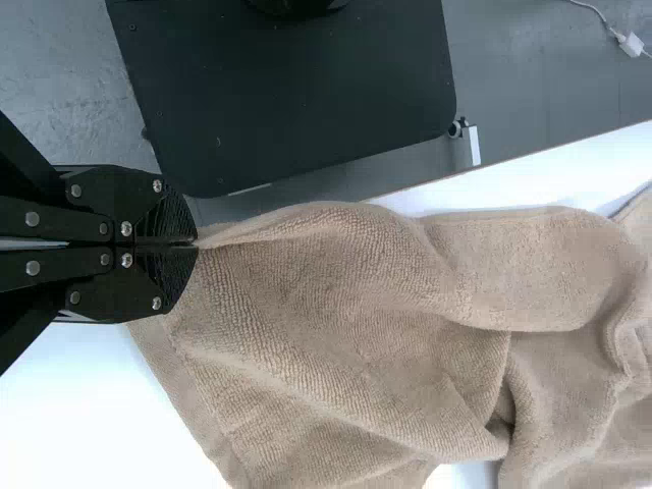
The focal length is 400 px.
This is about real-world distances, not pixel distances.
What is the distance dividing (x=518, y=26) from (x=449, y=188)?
4.291ft

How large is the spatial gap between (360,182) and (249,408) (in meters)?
0.93

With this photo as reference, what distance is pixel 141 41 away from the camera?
600 mm

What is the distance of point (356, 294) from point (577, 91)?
60.69 inches

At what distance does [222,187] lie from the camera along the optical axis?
671 mm

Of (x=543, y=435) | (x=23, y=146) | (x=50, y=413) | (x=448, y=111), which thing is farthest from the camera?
(x=448, y=111)

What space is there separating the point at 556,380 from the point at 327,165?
538mm

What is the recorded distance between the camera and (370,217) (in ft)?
0.74

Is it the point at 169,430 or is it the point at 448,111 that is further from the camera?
the point at 448,111

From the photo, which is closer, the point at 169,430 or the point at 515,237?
the point at 169,430

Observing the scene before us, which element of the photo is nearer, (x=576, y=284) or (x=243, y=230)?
(x=243, y=230)

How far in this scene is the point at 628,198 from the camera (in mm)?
354

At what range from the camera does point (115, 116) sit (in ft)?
2.87

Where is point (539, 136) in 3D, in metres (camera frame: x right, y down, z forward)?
(0.708, -0.361, 1.351)

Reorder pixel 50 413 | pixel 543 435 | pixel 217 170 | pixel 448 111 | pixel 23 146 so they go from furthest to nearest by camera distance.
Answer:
pixel 448 111 → pixel 217 170 → pixel 543 435 → pixel 50 413 → pixel 23 146

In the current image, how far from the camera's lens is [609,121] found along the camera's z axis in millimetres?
1473

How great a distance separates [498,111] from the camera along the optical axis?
4.184 feet

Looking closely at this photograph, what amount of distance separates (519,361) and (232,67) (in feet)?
1.97

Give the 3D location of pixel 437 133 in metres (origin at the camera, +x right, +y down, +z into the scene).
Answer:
(0.222, -0.225, 0.831)

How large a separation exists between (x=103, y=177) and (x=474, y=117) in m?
1.28

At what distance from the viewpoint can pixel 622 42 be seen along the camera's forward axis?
1.48 metres

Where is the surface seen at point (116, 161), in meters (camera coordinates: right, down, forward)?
(-0.474, -0.179, 0.883)

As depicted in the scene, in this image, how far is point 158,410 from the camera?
215 mm
